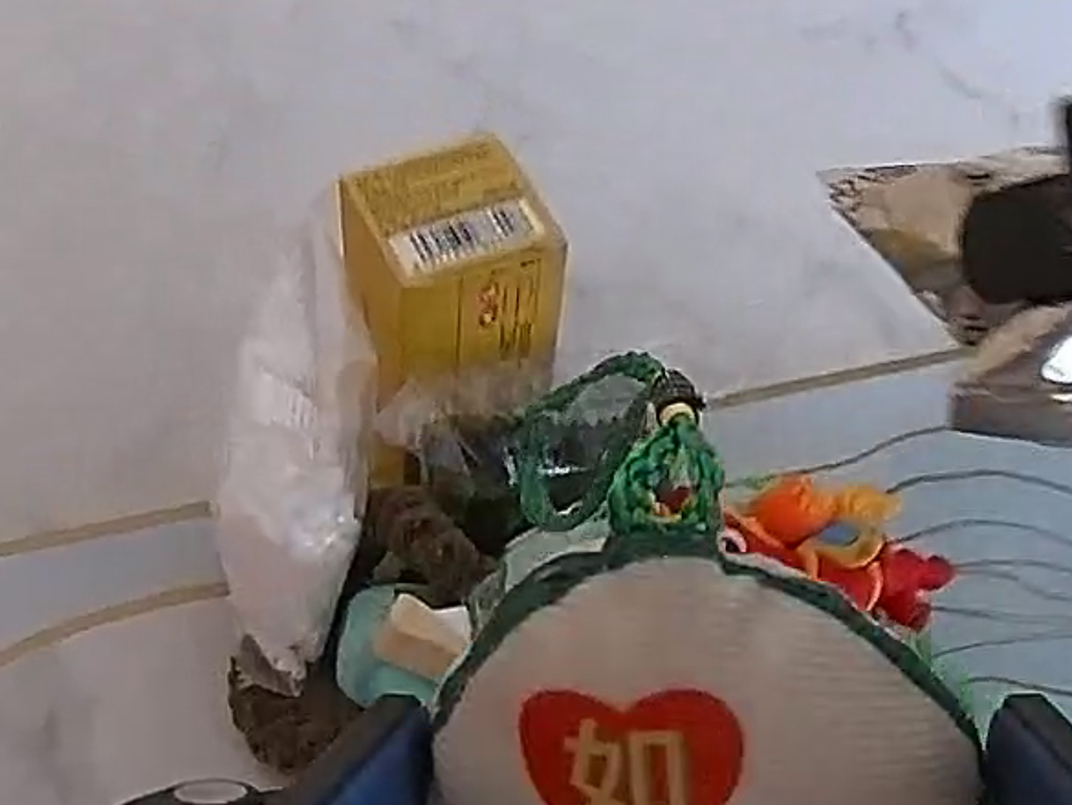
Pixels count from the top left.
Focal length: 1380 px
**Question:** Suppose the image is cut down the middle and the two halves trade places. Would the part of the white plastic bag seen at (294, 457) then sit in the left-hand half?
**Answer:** no

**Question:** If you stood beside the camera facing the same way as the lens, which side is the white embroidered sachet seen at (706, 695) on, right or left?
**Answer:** right

